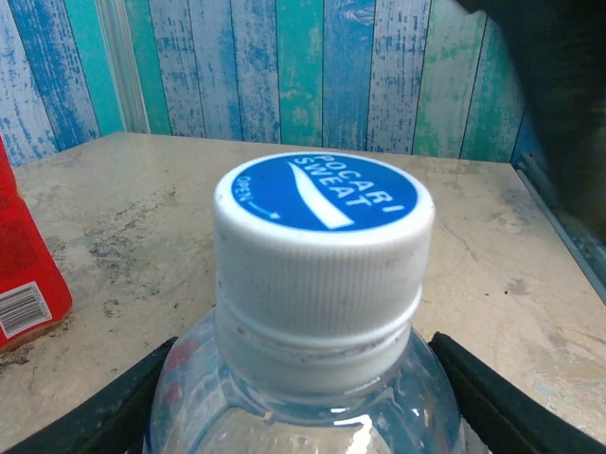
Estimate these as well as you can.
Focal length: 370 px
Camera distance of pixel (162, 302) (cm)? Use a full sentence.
In this image, the depth of pixel (162, 302) is roughly 27.5 cm.
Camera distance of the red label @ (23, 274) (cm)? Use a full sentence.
In this image, the depth of the red label @ (23, 274) is roughly 22.2 cm.
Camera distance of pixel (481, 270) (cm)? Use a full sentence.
In this image, the depth of pixel (481, 270) is roughly 31.4 cm.
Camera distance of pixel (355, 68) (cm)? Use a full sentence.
In this image, the depth of pixel (355, 68) is roughly 61.2 cm.
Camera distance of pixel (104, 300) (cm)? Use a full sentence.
In this image, the depth of pixel (104, 300) is roughly 27.7 cm.
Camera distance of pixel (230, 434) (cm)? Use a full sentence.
In this image, the depth of pixel (230, 434) is roughly 6.3 cm.
